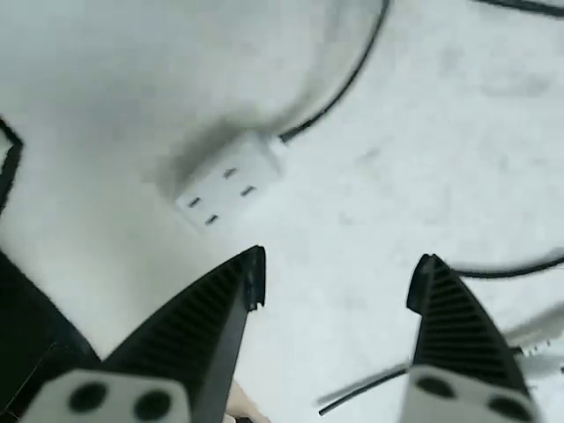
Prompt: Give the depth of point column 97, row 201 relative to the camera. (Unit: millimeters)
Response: Looks like 205 mm.

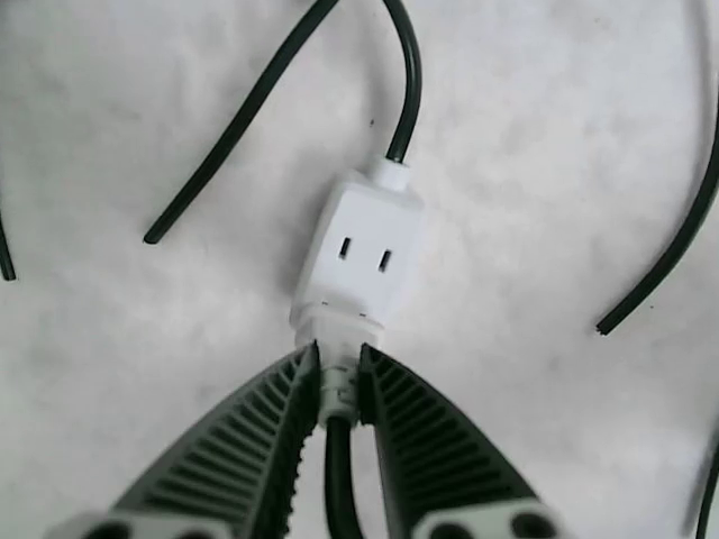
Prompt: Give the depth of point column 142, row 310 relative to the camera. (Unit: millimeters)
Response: Looks like 172 mm.

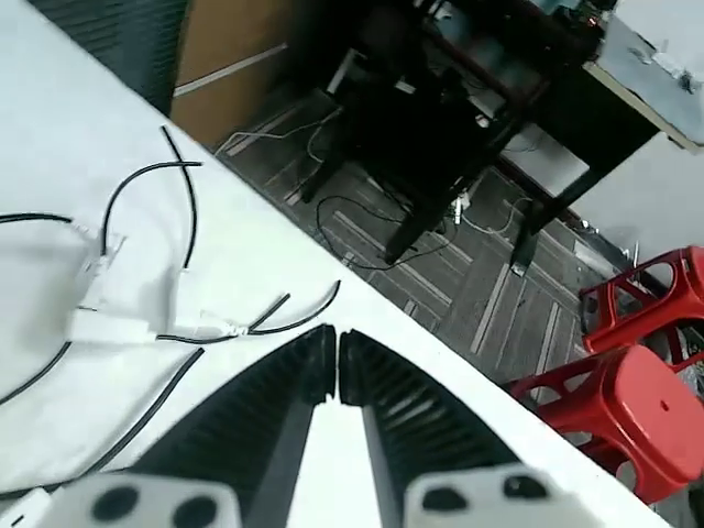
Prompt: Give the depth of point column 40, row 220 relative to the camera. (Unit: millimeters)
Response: Looks like 379 mm.

